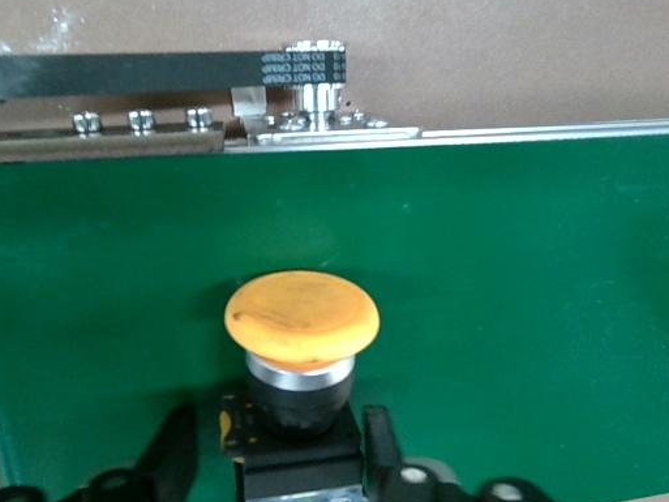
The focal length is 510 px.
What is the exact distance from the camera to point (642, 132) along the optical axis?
15.7 cm

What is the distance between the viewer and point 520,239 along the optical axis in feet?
0.52

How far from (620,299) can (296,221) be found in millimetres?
114

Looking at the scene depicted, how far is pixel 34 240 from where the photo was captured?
0.13 meters

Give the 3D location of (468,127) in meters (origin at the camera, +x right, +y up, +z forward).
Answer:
(0.057, 0.053, 0.217)

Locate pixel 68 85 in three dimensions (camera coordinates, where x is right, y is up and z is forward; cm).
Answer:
(-6.8, 4.2, 12.5)

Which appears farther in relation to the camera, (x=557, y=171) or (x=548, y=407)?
(x=548, y=407)

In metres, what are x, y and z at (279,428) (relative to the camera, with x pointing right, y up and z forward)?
(-0.015, -0.047, 0.135)

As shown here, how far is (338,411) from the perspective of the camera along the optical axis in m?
0.14

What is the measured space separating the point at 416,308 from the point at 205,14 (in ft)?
0.42

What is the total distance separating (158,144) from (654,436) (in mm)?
205

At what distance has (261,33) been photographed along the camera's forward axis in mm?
185

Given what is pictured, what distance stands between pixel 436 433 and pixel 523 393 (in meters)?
0.03

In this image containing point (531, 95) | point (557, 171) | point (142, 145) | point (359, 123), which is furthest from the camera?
point (531, 95)

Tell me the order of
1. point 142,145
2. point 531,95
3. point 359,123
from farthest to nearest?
point 531,95 > point 359,123 > point 142,145

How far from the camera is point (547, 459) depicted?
18.8cm

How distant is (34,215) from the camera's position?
0.13 metres

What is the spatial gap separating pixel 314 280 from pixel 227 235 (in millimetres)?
27

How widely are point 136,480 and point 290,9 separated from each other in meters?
0.16

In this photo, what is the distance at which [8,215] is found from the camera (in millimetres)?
124

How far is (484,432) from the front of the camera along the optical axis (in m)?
0.18

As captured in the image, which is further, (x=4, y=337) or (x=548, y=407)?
(x=548, y=407)

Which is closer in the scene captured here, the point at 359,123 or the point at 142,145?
the point at 142,145
